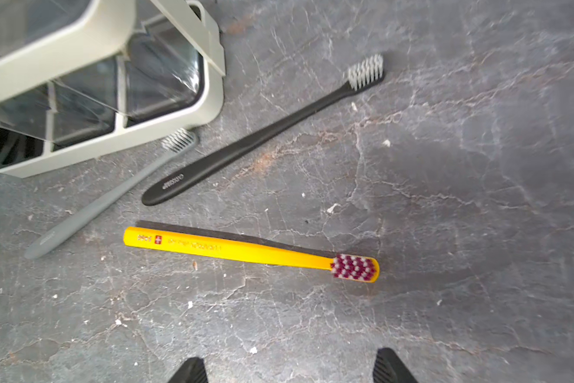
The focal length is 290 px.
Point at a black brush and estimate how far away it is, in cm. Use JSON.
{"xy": [365, 74], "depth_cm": 16.7}
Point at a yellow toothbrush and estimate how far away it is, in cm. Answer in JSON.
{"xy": [348, 266], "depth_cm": 15.5}
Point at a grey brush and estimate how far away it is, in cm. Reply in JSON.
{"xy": [183, 140], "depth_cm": 20.5}
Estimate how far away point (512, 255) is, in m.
0.146
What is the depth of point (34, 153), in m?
0.259
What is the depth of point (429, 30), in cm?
17.3
